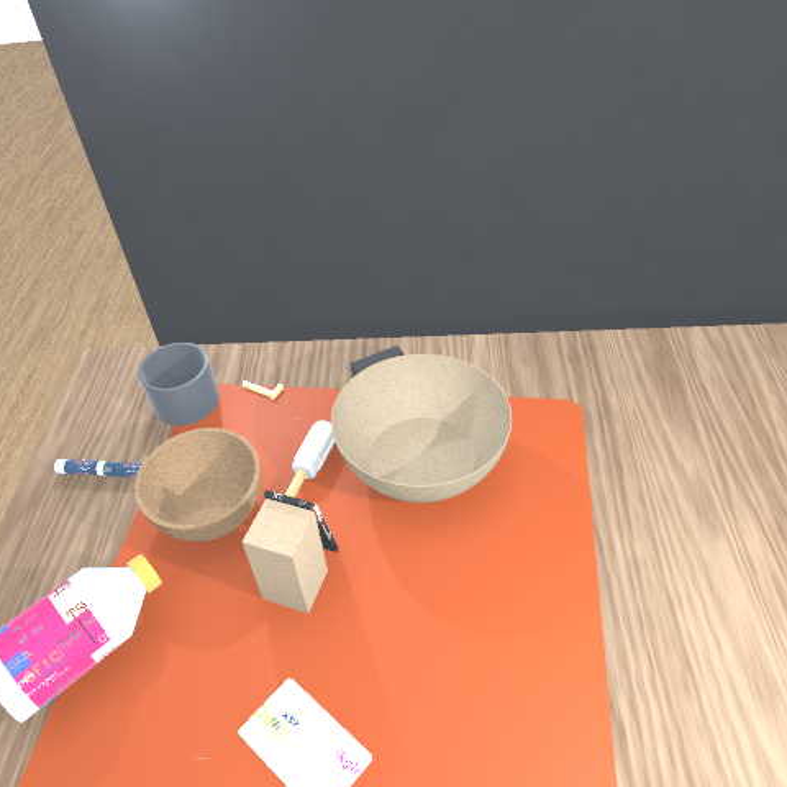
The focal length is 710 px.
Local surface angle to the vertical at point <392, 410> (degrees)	37 degrees
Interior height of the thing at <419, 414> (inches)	2.3in
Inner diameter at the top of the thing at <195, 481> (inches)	4.1in
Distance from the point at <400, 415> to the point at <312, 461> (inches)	4.2in
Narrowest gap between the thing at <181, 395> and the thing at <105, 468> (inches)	2.3in
